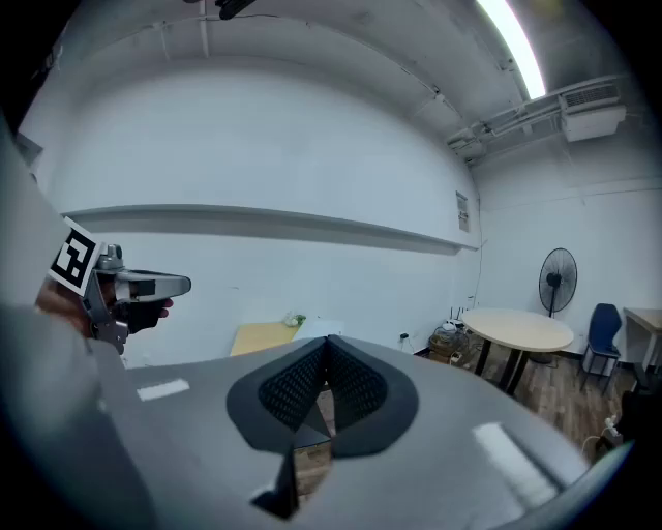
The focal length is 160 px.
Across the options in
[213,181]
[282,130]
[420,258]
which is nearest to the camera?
[213,181]

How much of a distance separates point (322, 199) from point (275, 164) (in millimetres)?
386

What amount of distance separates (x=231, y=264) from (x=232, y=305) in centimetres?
28.2

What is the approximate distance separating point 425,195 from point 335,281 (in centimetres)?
130.4

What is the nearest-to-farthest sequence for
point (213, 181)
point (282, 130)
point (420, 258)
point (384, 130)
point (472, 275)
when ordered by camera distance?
1. point (213, 181)
2. point (282, 130)
3. point (384, 130)
4. point (420, 258)
5. point (472, 275)

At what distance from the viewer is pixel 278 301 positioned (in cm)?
106.3

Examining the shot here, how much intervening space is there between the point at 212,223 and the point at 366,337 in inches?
60.70

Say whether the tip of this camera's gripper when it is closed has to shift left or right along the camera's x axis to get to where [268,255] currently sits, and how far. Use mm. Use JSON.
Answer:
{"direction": "left", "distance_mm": 413}

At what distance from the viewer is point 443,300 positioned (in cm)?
178.3

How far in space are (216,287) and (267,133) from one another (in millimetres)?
1111

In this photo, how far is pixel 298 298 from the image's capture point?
3.653 feet

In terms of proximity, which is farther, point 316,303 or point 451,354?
point 451,354

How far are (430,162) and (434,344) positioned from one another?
2214 millimetres

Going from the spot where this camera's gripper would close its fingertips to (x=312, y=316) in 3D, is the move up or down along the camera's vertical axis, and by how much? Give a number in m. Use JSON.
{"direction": "down", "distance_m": 0.356}

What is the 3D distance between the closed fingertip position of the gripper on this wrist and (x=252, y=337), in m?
0.929

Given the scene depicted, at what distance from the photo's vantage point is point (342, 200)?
1.063 metres

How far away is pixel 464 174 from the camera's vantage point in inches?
74.68

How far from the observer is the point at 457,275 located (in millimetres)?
1937

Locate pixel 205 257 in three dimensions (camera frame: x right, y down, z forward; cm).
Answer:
(-82.4, -3.5, 88.6)

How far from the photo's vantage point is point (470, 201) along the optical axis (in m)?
1.894

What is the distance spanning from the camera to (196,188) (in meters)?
0.716

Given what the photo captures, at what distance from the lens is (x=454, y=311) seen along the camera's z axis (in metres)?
1.918

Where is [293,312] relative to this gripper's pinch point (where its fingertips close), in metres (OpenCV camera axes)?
(-0.255, 0.309, 0.992)

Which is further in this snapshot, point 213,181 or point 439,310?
point 439,310

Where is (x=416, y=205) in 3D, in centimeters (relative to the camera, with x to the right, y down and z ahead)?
(84.6, -55.3, 135.6)

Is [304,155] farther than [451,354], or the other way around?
[451,354]

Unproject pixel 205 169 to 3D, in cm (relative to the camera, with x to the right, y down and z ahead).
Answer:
(-76.1, -57.4, 72.9)
